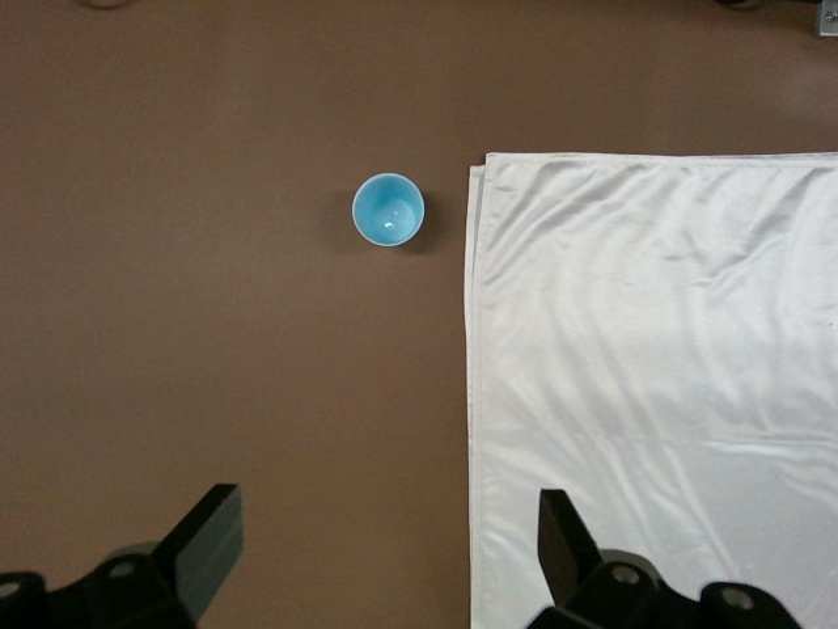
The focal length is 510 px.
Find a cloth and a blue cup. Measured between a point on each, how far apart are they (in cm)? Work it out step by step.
Cloth: pixel (652, 295), depth ~ 61.8 cm
Blue cup: pixel (388, 206), depth ~ 60.6 cm
Gap in the image plane ~ 33.9 cm
Depth gap = 61.8 - 60.6 = 1.2 cm
Total distance = sqrt(gap in the image plane**2 + depth gap**2) = sqrt(33.9**2 + 1.2**2) = 33.9 cm
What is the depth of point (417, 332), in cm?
62.9
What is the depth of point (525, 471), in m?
0.635
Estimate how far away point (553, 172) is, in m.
0.611
